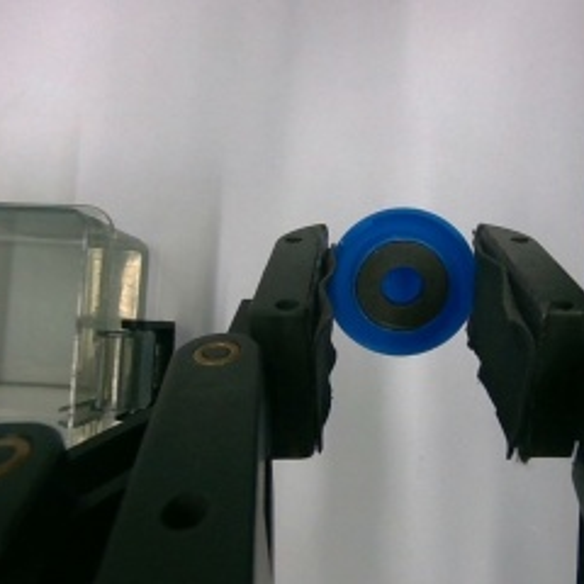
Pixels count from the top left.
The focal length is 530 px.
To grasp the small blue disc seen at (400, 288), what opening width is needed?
about 25 millimetres
